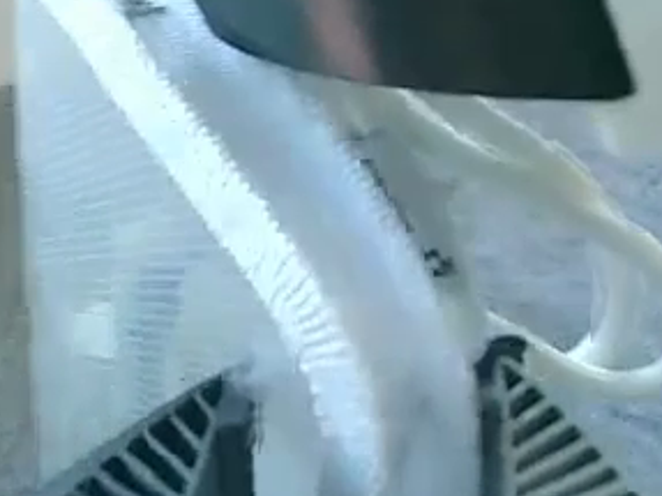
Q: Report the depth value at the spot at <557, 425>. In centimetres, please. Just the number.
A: 11.2
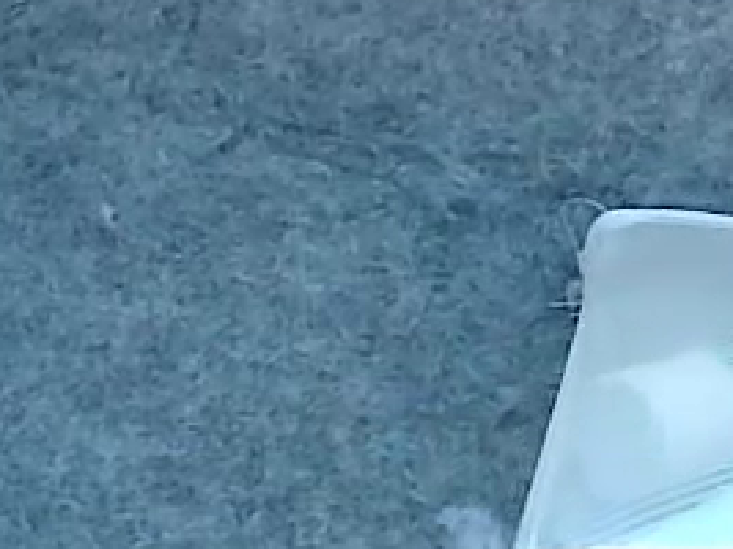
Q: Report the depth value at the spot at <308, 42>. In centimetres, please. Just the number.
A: 29.7
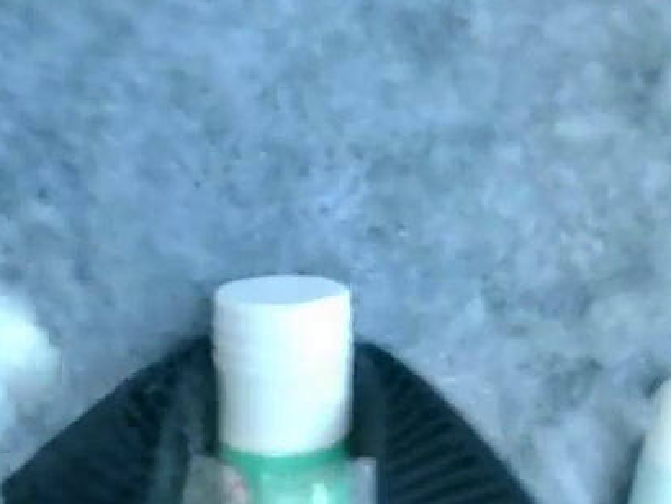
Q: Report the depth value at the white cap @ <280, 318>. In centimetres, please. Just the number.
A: 10.2
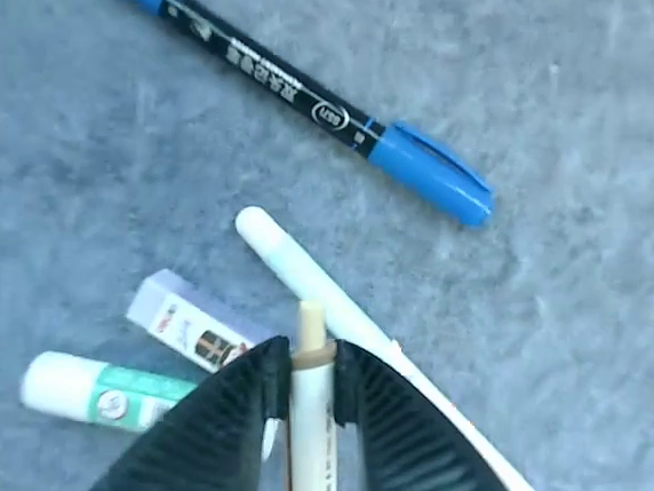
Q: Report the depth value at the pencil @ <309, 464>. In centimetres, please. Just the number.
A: 12.4
